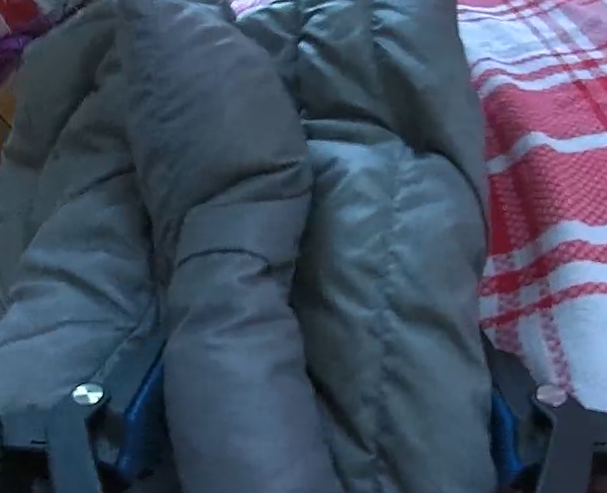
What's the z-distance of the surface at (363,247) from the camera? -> It's about 10.1 cm away.
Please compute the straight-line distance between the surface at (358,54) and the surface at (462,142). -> It's about 4.8 cm.
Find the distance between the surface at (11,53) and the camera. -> Close to 128.1 cm.
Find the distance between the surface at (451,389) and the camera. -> It's 8.1 cm away.
